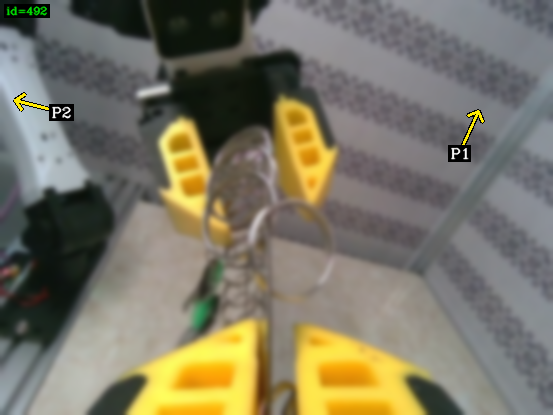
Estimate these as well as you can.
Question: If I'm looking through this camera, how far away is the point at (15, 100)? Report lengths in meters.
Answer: 0.370

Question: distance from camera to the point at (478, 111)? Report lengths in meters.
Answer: 0.726

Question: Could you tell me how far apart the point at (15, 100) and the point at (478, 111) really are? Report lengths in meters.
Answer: 0.810

